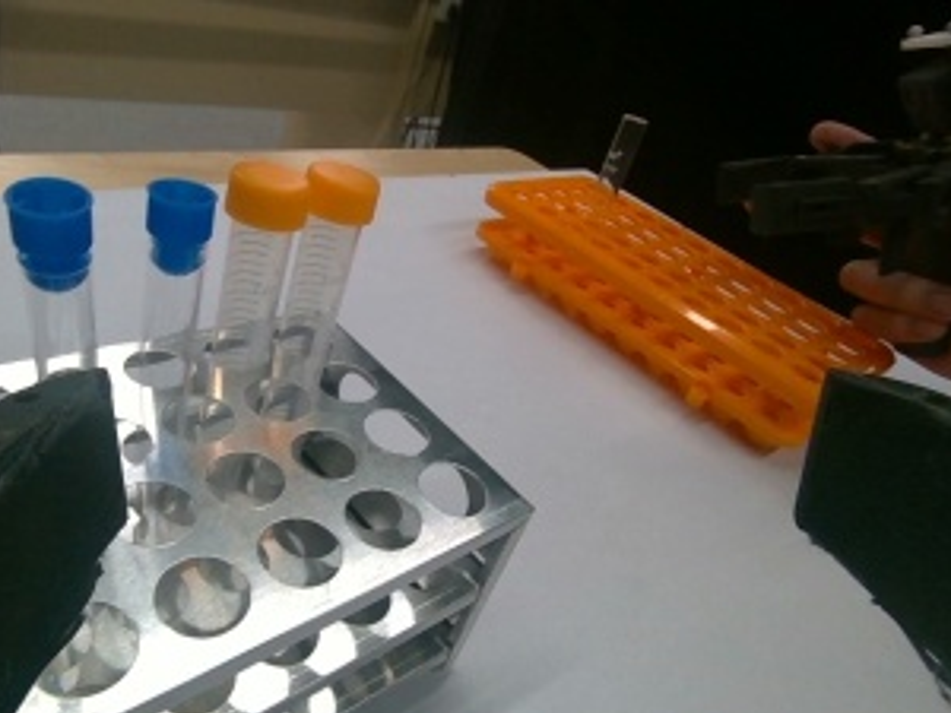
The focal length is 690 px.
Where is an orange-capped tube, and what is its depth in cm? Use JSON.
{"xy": [267, 185], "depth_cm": 16.7}
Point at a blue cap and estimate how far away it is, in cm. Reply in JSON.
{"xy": [49, 201], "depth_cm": 14.1}
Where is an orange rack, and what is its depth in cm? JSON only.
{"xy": [740, 340], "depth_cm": 36.0}
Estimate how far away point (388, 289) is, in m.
0.408
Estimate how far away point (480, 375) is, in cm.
36.2
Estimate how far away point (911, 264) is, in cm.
34.3
